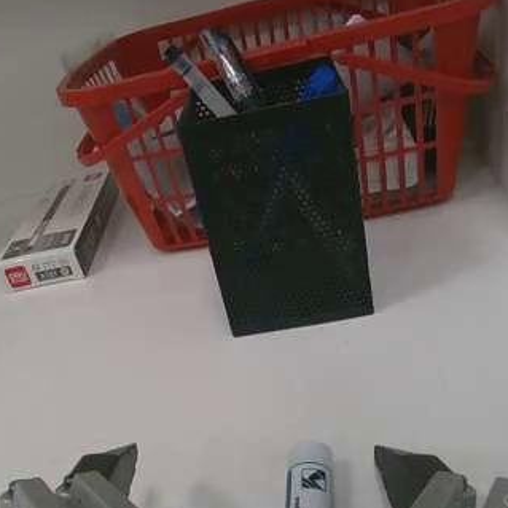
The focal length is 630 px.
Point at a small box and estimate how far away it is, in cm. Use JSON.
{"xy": [59, 231], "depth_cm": 42.3}
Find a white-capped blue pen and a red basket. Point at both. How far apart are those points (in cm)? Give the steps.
White-capped blue pen: at (308, 480), depth ≈ 20.9 cm
Red basket: at (362, 61), depth ≈ 30.6 cm
Difference across the image ≈ 18.6 cm
Depth difference = 30.6 - 20.9 = 9.7 cm
Distance = sqrt(difference across the image^2 + depth difference^2) = sqrt(18.6^2 + 9.7^2) = 21.0 cm
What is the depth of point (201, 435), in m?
0.261
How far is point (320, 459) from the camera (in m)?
0.217
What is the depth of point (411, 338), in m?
0.280
